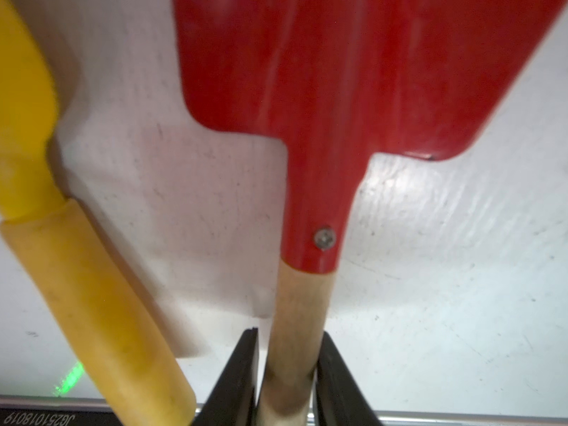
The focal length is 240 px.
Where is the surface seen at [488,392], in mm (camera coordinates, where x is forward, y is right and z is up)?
(144, 122, -101)

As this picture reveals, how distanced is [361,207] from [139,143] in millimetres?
66

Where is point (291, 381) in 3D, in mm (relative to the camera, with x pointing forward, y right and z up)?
(75, 2, -49)

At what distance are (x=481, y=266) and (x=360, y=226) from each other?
0.05 meters

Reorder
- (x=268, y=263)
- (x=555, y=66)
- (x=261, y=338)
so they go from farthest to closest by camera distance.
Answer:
(x=261, y=338) > (x=268, y=263) > (x=555, y=66)

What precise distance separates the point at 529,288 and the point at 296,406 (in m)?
0.10

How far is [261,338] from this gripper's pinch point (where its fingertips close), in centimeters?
2.3

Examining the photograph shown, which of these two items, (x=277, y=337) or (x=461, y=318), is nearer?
(x=277, y=337)

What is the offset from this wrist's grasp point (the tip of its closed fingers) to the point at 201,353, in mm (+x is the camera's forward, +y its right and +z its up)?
(29, -43, -19)

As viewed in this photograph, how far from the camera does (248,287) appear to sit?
95 millimetres

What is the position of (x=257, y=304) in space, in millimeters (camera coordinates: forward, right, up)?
(101, -11, -36)

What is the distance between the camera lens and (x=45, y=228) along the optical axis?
0.207 ft

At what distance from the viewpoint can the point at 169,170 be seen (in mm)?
68

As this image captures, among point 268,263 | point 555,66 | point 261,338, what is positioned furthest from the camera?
point 261,338

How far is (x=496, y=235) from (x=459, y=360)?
0.08 m

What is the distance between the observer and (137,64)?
0.176 feet

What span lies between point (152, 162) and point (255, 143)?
0.03m

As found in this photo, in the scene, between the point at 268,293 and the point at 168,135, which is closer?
the point at 168,135

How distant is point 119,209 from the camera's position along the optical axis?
0.247ft

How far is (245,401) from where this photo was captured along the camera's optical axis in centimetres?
7.1

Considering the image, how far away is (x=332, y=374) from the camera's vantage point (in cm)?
7.0

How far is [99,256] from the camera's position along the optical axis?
2.91 inches

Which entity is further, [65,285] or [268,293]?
[268,293]

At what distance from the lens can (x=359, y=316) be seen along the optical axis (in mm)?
105

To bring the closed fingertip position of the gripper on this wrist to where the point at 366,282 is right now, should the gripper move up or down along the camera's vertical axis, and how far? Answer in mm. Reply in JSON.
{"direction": "up", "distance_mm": 24}

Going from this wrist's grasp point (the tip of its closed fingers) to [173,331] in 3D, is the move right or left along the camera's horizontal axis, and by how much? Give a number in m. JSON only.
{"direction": "left", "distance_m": 0.052}

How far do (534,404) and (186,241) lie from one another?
0.23 metres
